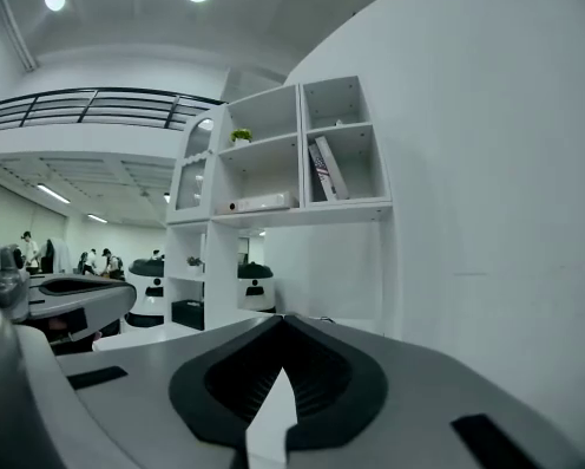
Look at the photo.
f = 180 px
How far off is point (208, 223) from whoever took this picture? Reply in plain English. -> Point (208, 223) has a depth from the camera of 68.0 centimetres.
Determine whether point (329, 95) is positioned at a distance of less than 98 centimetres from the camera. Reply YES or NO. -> YES
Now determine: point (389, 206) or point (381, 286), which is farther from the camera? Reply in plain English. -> Measured from the camera, the farther of point (389, 206) and point (381, 286) is point (381, 286).
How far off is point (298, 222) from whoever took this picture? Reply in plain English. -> Point (298, 222) is at a depth of 71.9 centimetres.
